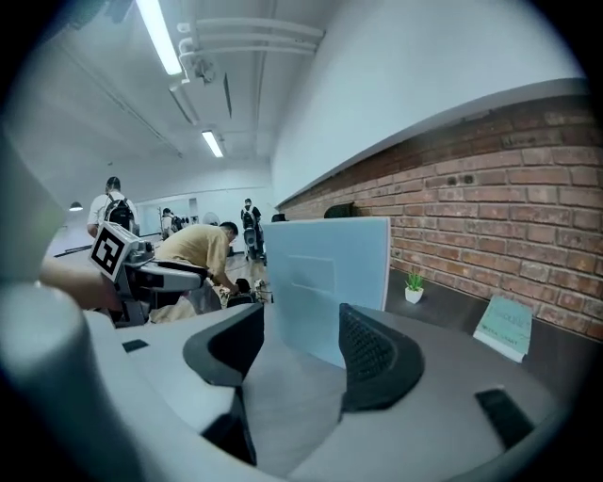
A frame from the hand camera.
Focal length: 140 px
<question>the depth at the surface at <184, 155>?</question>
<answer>11.1 ft</answer>
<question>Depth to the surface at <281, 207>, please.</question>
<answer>13.2 ft</answer>
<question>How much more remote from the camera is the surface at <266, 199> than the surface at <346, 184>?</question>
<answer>10.8 ft</answer>
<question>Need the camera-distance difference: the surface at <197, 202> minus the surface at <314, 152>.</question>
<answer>8.3 ft</answer>
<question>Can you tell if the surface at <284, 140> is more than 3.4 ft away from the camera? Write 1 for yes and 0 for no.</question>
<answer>1</answer>
